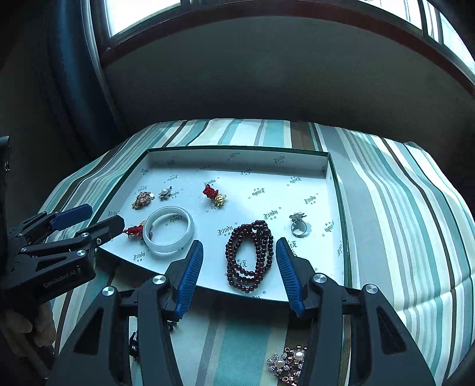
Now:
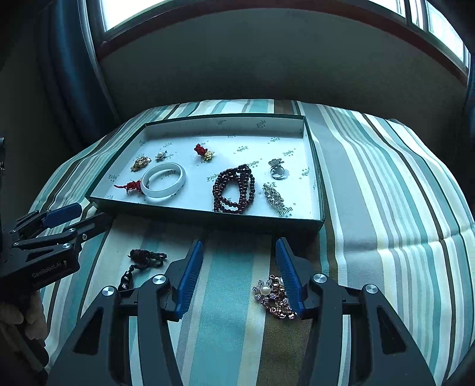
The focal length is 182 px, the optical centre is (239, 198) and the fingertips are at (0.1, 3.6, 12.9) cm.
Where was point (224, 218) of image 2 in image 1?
[240, 297]
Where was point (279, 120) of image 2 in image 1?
[299, 157]
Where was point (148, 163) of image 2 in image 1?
[151, 201]
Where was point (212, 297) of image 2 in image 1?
[225, 367]
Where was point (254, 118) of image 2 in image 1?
[271, 153]
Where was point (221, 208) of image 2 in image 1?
[236, 275]
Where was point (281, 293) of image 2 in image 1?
[295, 365]
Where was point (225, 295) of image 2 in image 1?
[238, 366]
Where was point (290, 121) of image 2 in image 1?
[312, 158]
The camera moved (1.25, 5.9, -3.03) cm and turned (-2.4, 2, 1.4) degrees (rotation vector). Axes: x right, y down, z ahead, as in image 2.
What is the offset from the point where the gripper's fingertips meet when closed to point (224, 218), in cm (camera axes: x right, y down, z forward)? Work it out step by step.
In image 1: (240, 297)
Lens distortion: too large to triangulate
Depth by eye ≈ 17.2 cm
Right of the camera = (x − centre x) × depth / focal length = (224 − 239) × 17.2 / 182 = -1.4 cm
Down from the camera = (y − centre y) × depth / focal length = (218 − 198) × 17.2 / 182 = 1.9 cm
From the fingertips = (right, down, depth) − fingertips = (-1.4, 1.9, 17.2) − (0.1, 3.6, 12.9) = (-1.5, -1.7, 4.3) cm
If I closed now, would that point be between the fingertips? no
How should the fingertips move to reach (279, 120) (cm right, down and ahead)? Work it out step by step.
In image 1: (299, 157)
Lens distortion: too large to triangulate
Depth by eye ≈ 29.3 cm
Right of the camera ≈ 6.9 cm
Down from the camera ≈ -13.6 cm
From the fingertips = (right, down, depth) − fingertips = (6.9, -13.6, 29.3) − (0.1, 3.6, 12.9) = (6.8, -17.2, 16.4) cm
If I closed now, would that point be between the fingertips? no
